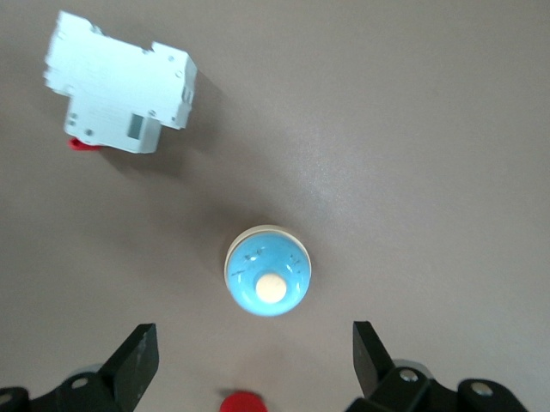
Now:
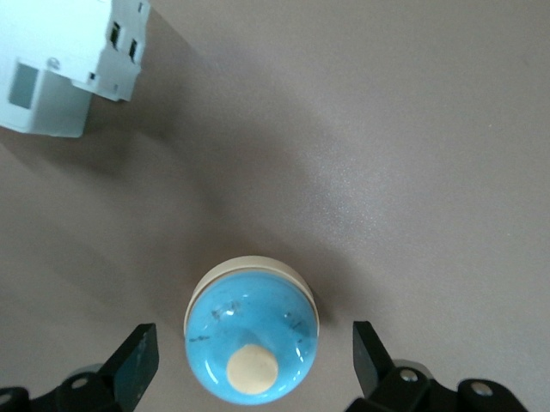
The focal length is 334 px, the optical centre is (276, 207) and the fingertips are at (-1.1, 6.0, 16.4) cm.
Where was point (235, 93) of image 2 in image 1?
[252, 121]
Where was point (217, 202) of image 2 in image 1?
[244, 190]
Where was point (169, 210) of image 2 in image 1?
[213, 196]
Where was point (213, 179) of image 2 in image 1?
[240, 176]
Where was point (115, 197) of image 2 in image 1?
[177, 189]
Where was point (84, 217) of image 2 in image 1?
[157, 203]
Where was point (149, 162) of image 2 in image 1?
[198, 166]
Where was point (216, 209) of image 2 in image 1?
[243, 194]
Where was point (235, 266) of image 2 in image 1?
[258, 230]
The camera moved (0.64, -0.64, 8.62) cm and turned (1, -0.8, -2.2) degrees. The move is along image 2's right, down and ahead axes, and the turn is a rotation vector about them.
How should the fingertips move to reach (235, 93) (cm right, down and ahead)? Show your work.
In image 1: (252, 121)
Lens distortion: small
Without the rotation = (252, 121) rotated by (-1, 0.8, 2.2) degrees = (260, 126)
Shift in y = 126 - 93 = 33 px
Pixels from centre = 126 - 207 = -81 px
Depth = (focal length × move down - pixels from centre × move ahead) / shift = (334 × (-0.64) - (-81) × 8.62) / 33 = (-213.76 - (-698.22)) / 33 = 484.46 / 33 = 14.7 cm
Right of the camera = (x - centre x) × depth / focal length = (235 - 276) × 14.7 / 334 = -1.8 cm
Down from the camera = (y - centre y) × depth / focal length = (93 - 207) × 14.7 / 334 = -5.0 cm
From the fingertips = (right, down, depth) - fingertips = (-1.8, -5.0, 14.7) - (-1.1, 6.0, 16.4) = (-0.7, -11.0, -1.7) cm
Between the fingers? no
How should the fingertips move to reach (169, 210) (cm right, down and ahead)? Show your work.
In image 1: (213, 196)
Lens distortion: small
Without the rotation = (213, 196) rotated by (-1, 0.8, 2.2) degrees = (218, 200)
Shift in x = 218 - 169 = 49 px
Pixels from centre = 218 - 276 = -58 px
Depth = (focal length × move right - pixels from centre × move ahead) / shift = (334 × 0.64 - (-58) × 8.62) / 49 = (213.76 - (-499.96)) / 49 = 713.72 / 49 = 14.6 cm
Right of the camera = (x - centre x) × depth / focal length = (169 - 276) × 14.6 / 334 = -4.7 cm
Down from the camera = (y - centre y) × depth / focal length = (210 - 207) × 14.6 / 334 = 0.1 cm
From the fingertips = (right, down, depth) - fingertips = (-4.7, 0.1, 14.6) - (-1.1, 6.0, 16.4) = (-3.6, -5.9, -1.8) cm
Between the fingers? no
